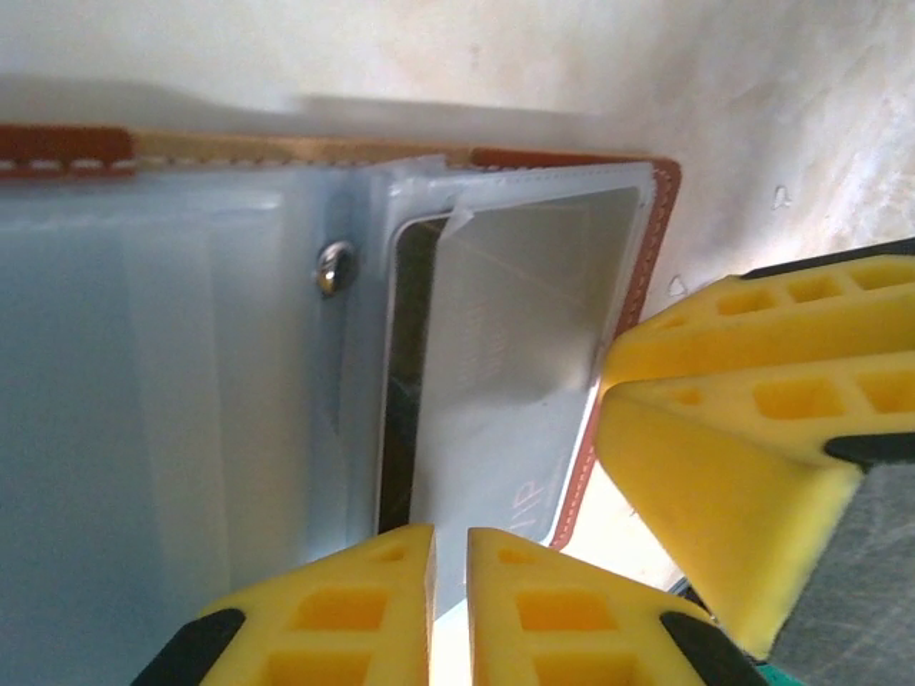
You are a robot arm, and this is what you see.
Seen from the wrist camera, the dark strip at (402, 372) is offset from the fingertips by 0.007 m to the left.
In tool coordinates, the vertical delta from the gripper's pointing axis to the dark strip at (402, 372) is 0.034 m up.
